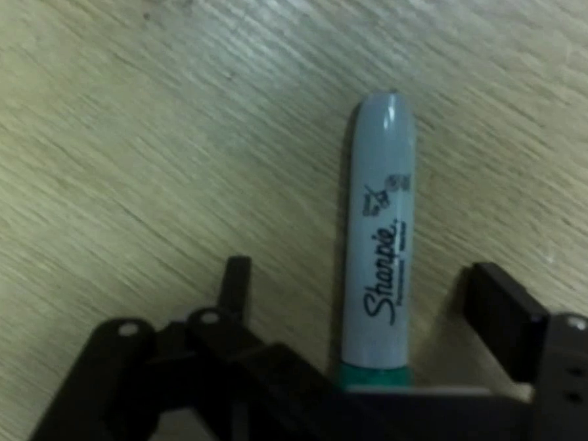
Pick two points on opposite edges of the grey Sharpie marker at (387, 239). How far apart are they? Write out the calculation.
Actual span ≈ 2.1 cm
Opposite edges: (345, 238), (411, 240)
Span in pixels = √((411 − 345)² + (240 − 238)²) = 66 px
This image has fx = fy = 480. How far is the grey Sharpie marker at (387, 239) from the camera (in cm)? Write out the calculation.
Depth = focal length × actual span / span in pixels = 480 × 2.1 / 66 = 15.3 cm
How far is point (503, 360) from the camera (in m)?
0.14
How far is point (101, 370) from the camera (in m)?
0.10
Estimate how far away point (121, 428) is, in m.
0.09
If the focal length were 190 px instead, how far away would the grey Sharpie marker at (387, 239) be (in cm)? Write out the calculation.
Depth = focal length × actual span / span in pixels = 190 × 2.1 / 66 = 6.0 cm
